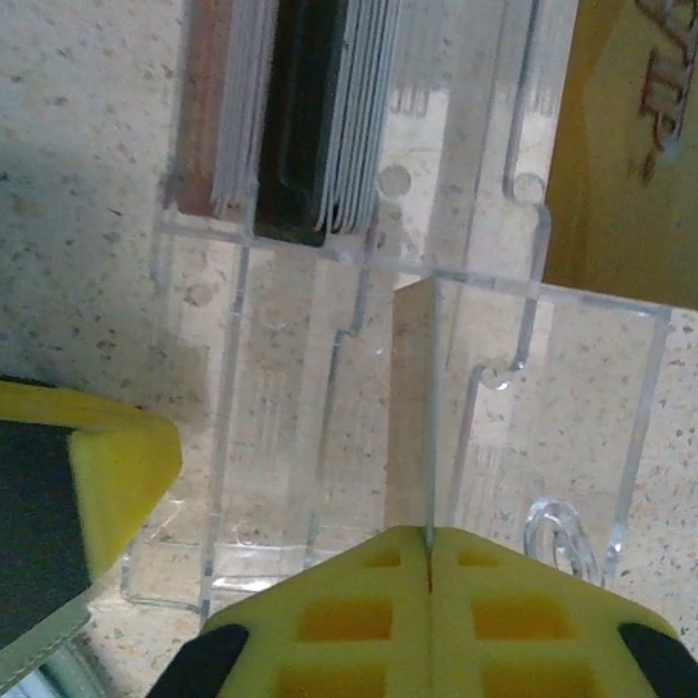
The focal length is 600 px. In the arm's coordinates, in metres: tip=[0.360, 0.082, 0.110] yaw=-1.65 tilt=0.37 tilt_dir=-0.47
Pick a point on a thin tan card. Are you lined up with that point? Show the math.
Thin tan card: pixel (416, 408)
Going straight down, the gripper lands at: (383, 411)
Error right in the picture ≈ -0.002 m
Error up in the picture ≈ 0.023 m
Picture right, in the arm's axes = (cos(yaw), sin(yaw)) = (cos(-1.65), sin(-1.65)) = (-0.079, -0.997)
Picture up, in the arm's axes = (-sin(yaw), cos(yaw)) = (0.997, -0.079)
Move = error right · picture right + error up · picture up = -0.002 · (-0.079, -0.997) + 0.023 · (0.997, -0.079) = (0.023, 0.000) m
New position = tip + move = (0.360, 0.082) + (0.023, 0.000) = (0.383, 0.082) m
Distance to move = √(0.023² + 0.000²) = 0.023 m
Lined up (within 0.02 m)? 0.023 ≥ 0.02, so no
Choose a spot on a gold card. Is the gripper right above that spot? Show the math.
Gold card: pixel (695, 118)
Going straight down, the gripper lands at: (383, 411)
Error right in the picture ≈ 0.037 m
Error up in the picture ≈ 0.066 m
Picture right, in the arm's axes = (cos(yaw), sin(yaw)) = (cos(-1.65), sin(-1.65)) = (-0.079, -0.997)
Picture up, in the arm's axes = (-sin(yaw), cos(yaw)) = (0.997, -0.079)
Move = error right · picture right + error up · picture up = 0.037 · (-0.079, -0.997) + 0.066 · (0.997, -0.079) = (0.063, -0.042) m
New position = tip + move = (0.360, 0.082) + (0.063, -0.042) = (0.423, 0.040) m
Distance to move = √(0.063² + (-0.042)²) = 0.076 m
Lined up (within 0.02 m)? 0.076 ≥ 0.02, so no
